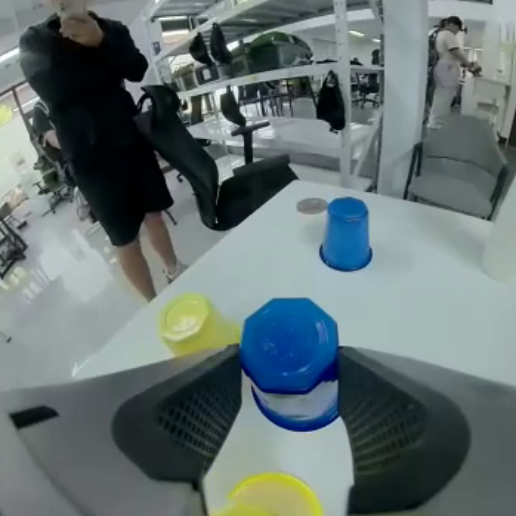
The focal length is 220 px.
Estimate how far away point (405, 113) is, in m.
1.14
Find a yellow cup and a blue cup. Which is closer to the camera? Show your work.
Yellow cup: at (189, 321), depth ≈ 15.9 cm
Blue cup: at (343, 250), depth ≈ 26.6 cm
Compare the depths: 15.9 < 26.6
Closer to the camera: yellow cup
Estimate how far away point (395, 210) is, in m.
0.37
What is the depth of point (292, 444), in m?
0.14
